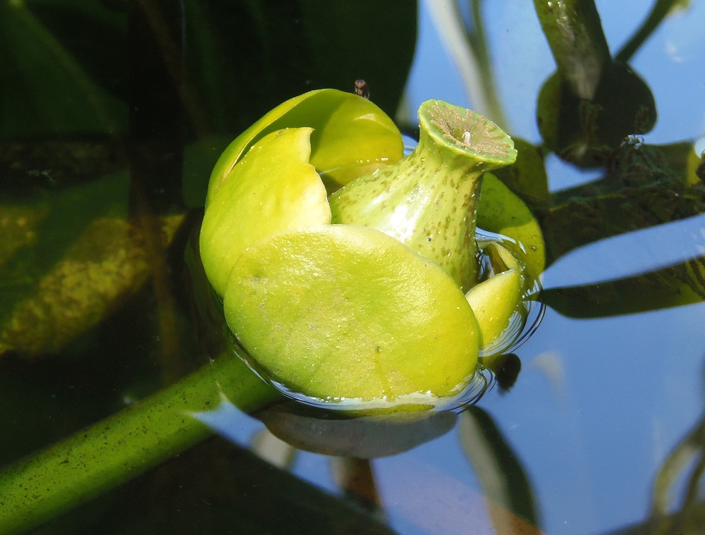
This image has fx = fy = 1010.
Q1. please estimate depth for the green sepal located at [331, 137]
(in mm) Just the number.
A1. 98

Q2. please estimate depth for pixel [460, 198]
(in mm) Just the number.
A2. 86

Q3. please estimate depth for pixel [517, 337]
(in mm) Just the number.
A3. 98

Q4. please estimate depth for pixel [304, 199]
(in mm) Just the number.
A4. 82

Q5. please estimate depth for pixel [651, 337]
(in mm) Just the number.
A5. 100

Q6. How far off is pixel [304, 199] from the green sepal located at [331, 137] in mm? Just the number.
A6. 18

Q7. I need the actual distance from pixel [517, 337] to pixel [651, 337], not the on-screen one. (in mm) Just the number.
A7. 14

